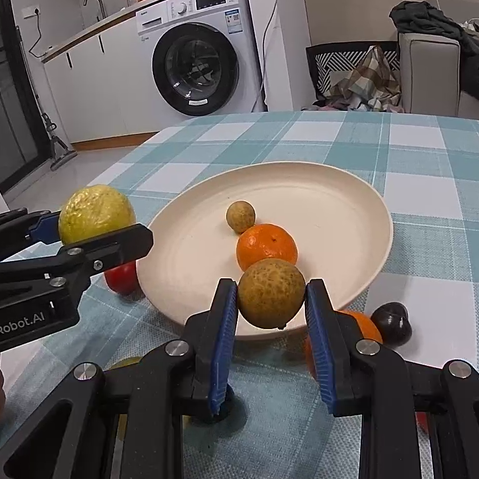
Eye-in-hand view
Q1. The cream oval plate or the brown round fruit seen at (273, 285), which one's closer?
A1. brown round fruit

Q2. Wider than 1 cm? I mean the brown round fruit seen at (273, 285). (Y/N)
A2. Y

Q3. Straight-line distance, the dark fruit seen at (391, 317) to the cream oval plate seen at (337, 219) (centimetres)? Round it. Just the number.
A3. 12

